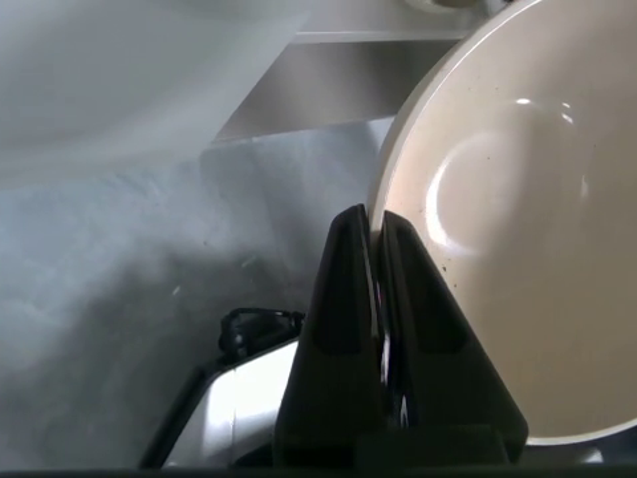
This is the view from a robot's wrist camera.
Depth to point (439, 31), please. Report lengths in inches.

I'd estimate 16.0 inches.

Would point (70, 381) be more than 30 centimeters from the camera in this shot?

yes

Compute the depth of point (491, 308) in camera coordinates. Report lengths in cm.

16.3 centimeters.

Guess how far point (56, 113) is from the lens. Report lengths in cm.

Depth: 27.4 centimeters.

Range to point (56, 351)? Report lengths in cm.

61.3 centimeters.

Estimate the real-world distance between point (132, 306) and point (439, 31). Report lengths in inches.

The distance is about 21.8 inches.

